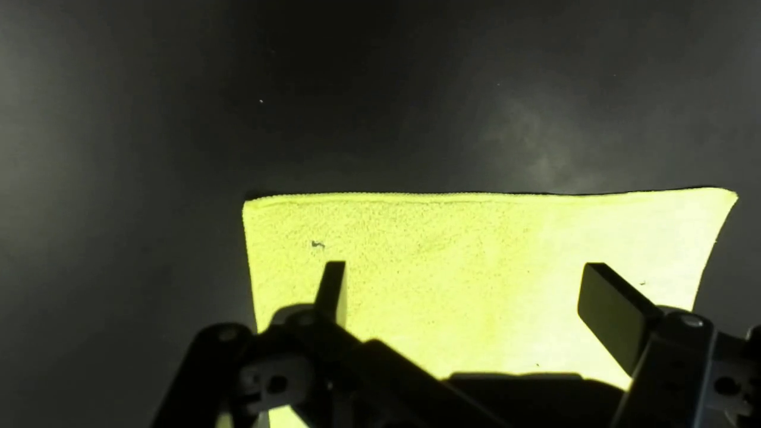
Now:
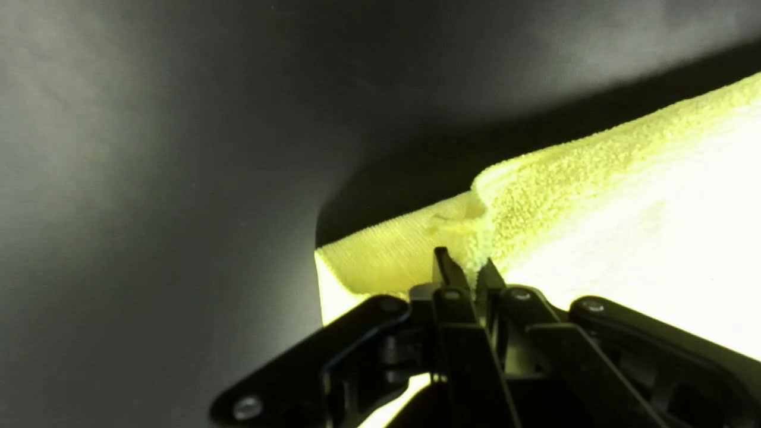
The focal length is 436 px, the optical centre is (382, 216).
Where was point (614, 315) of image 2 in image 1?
on the gripper
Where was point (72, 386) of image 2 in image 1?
out of view
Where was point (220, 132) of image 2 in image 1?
[182, 302]
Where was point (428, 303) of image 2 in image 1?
on the gripper
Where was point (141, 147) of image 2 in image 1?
[127, 316]
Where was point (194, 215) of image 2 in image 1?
[165, 354]
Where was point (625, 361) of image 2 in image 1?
on the gripper
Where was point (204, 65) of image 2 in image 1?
[170, 265]
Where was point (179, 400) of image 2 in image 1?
out of view
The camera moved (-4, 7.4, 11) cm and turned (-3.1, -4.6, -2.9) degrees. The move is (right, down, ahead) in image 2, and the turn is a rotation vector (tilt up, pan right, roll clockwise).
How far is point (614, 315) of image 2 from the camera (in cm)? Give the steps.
Match in image 1: it moves with the camera, so can't triangulate
Depth ≈ 11.6 cm
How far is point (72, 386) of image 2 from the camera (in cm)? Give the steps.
Match in image 1: out of view, so can't triangulate
Depth ≈ 25.6 cm
